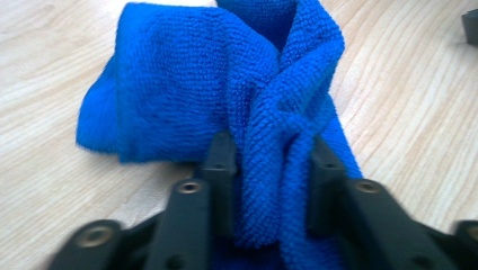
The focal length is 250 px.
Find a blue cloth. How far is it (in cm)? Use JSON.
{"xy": [214, 70], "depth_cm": 9.0}
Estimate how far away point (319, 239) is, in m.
0.077
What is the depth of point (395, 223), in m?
0.055
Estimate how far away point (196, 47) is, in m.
0.088
